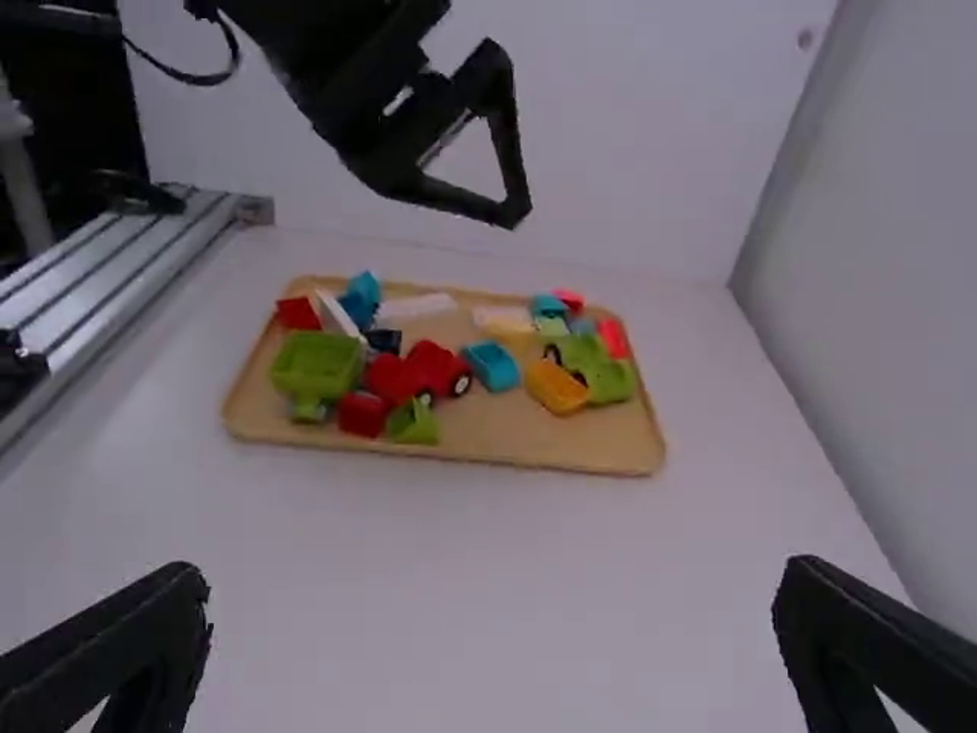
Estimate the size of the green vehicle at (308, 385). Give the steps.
True size ≈ 8.2 cm
Edge pixels: (293, 417), (335, 334)
Size in the image = sqrt((335 - 293)^2 + (417 - 334)^2) = 93 px
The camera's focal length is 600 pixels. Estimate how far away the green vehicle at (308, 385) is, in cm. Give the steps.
Distance from the camera = focal length * true size / size in the image = 600 * 8.2 / 93 = 52.9 cm
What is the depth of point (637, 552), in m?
0.443
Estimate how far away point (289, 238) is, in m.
0.777
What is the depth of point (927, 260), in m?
0.505
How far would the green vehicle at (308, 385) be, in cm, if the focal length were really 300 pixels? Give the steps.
Distance from the camera = focal length * true size / size in the image = 300 * 8.2 / 93 = 26.5 cm
